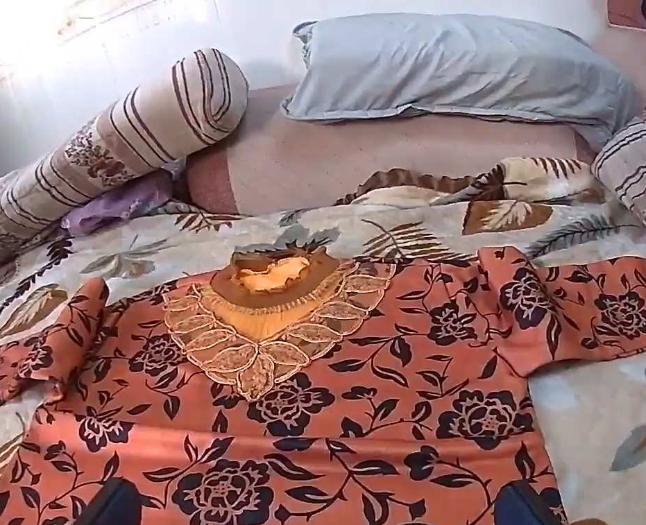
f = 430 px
the spot at (x=63, y=207) z distance from camera - 677 mm
distant one of the spot at (x=598, y=270), the spot at (x=71, y=219) - the spot at (x=71, y=219)
the spot at (x=4, y=193) z distance from camera - 633 mm
farther item, the spot at (x=313, y=160) vs the spot at (x=172, y=501) - the spot at (x=313, y=160)
est. distance the spot at (x=63, y=207) to the spot at (x=4, y=193) - 132 mm
point-to-point distance the spot at (x=582, y=406)–the spot at (x=313, y=160) - 568 mm
the spot at (x=582, y=406) camera depth - 302 mm
measured distance the spot at (x=172, y=501) to the spot at (x=71, y=219) - 618 mm
